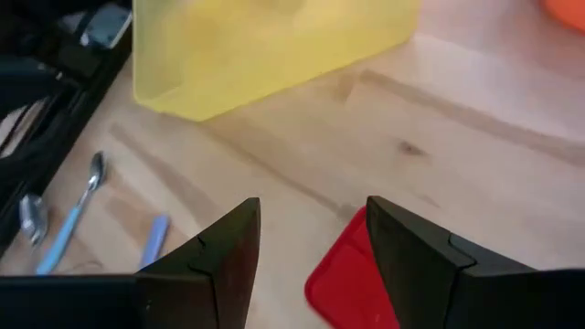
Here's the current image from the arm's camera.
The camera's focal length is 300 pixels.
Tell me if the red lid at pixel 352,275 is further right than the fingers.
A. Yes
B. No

A. Yes

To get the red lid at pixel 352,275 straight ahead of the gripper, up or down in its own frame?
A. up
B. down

B. down

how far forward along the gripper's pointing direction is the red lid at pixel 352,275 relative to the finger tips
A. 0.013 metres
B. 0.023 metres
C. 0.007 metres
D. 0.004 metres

B. 0.023 metres

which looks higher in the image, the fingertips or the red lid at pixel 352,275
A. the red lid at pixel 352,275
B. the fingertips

B. the fingertips

